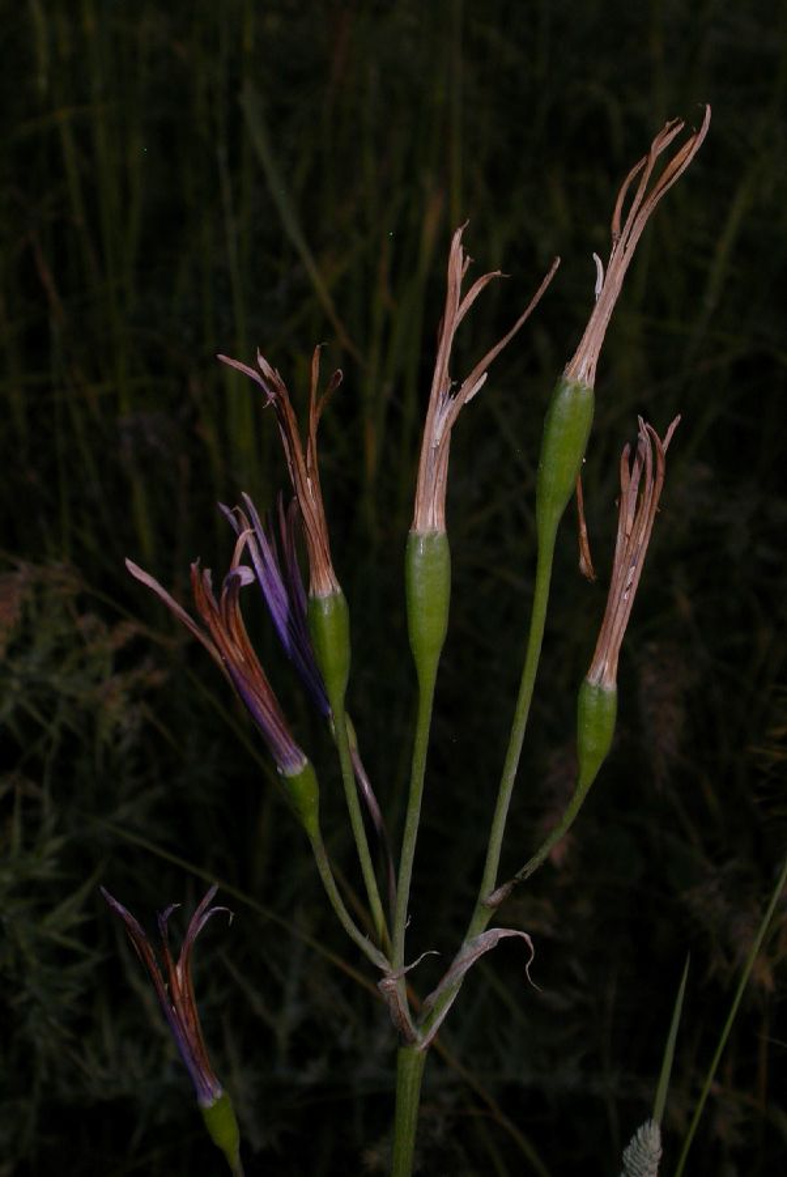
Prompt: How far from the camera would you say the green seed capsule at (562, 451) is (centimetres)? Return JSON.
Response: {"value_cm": 23.7}

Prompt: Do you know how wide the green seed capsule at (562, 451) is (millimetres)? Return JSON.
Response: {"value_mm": 5}

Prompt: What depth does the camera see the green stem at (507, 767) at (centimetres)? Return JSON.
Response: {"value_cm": 23.5}

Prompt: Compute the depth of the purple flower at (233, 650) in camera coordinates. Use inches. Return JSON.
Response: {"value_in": 9.4}

